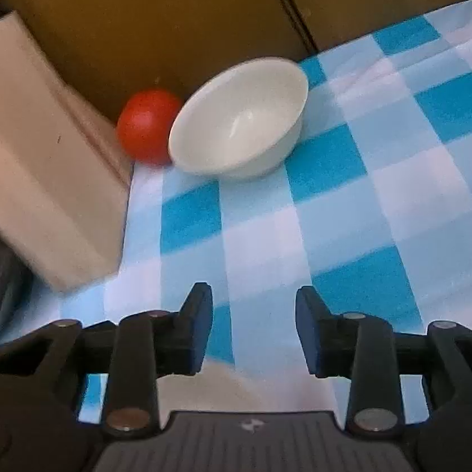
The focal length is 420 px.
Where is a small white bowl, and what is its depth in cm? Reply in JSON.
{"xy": [236, 129], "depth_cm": 35.5}
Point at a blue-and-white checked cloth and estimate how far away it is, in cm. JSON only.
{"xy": [449, 183], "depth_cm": 24.3}
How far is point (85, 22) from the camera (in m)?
0.34
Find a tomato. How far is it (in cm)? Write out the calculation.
Position in the image: (149, 114)
Endpoints: (139, 161), (155, 89)
Size in the image = sqrt((155 - 139)^2 + (161 - 89)^2) = 74 px
Real size ≈ 6.6 cm
Distance = focal length * real size / size in the image = 420 * 6.6 / 74 = 37.5 cm
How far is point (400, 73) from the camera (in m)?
0.32
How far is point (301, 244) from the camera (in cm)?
27.0
